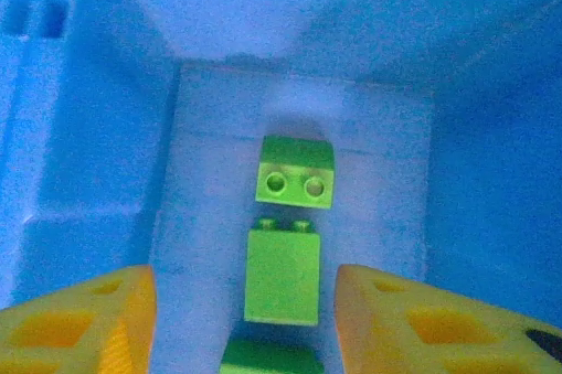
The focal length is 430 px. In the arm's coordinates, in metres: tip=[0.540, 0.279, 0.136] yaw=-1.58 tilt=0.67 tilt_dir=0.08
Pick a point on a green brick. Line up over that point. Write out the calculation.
Green brick: at (252, 364)
Where the gripper would land: (261, 253)
Offset right in the image: about -0.005 m
Offset up in the image: about -0.042 m
Image right, in the arm's axes = (cos(yaw), sin(yaw)) = (cos(-1.58), sin(-1.58)) = (-0.009, -1.000)
Image up, in the arm's axes = (-sin(yaw), cos(yaw)) = (1.000, -0.009)
Move = offset right * image right + offset up * image up = -0.005 * (-0.009, -1.000) + (-0.042) * (1.000, -0.009) = (-0.042, 0.005) m
Target = tip + move = (0.540, 0.279) + (-0.042, 0.005) = (0.498, 0.284) m
Distance to move = sqrt((-0.042)^2 + 0.005^2) = 0.042 m
Lined up already (within 0.02 m)? 0.042 >= 0.02, so no
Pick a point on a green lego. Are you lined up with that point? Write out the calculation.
Green lego: at (296, 169)
Where the gripper would land: (261, 253)
Offset right in the image: about 0.016 m
Offset up in the image: about 0.035 m
Image right, in the arm's axes = (cos(yaw), sin(yaw)) = (cos(-1.58), sin(-1.58)) = (-0.009, -1.000)
Image up, in the arm's axes = (-sin(yaw), cos(yaw)) = (1.000, -0.009)
Move = offset right * image right + offset up * image up = 0.016 * (-0.009, -1.000) + 0.035 * (1.000, -0.009) = (0.035, -0.016) m
Target = tip + move = (0.540, 0.279) + (0.035, -0.016) = (0.575, 0.263) m
Distance to move = sqrt(0.035^2 + (-0.016)^2) = 0.038 m
Lined up (within 0.02 m)? 0.038 >= 0.02, so no
